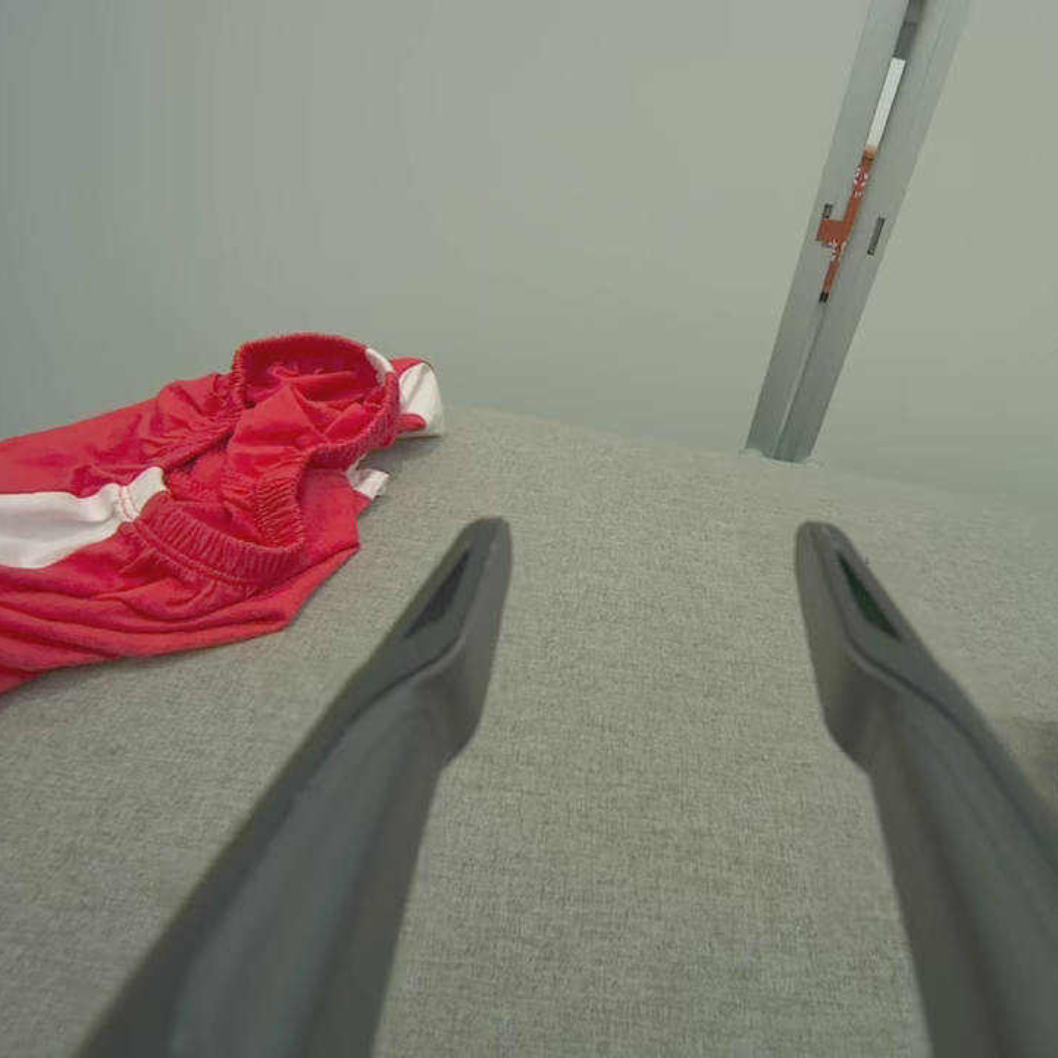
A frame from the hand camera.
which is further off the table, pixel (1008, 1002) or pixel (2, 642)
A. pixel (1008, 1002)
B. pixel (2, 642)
A
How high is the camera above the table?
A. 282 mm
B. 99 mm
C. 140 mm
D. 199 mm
D
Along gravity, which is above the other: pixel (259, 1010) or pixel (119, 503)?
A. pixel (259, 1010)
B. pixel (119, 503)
A
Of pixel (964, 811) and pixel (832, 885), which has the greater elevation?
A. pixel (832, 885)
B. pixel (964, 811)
B
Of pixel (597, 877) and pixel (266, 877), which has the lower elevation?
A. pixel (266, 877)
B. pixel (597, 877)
B
